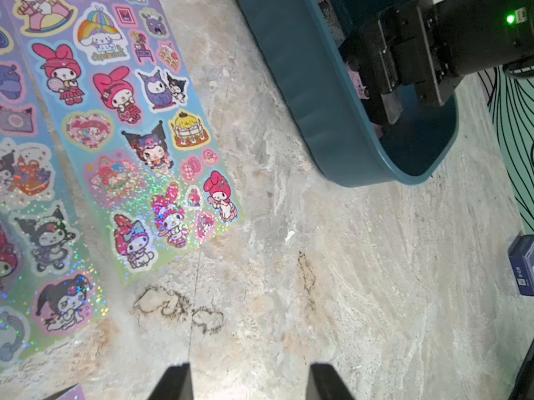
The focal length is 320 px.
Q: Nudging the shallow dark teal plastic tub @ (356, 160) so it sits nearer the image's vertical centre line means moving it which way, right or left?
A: left
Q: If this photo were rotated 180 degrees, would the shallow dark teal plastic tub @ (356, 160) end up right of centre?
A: no
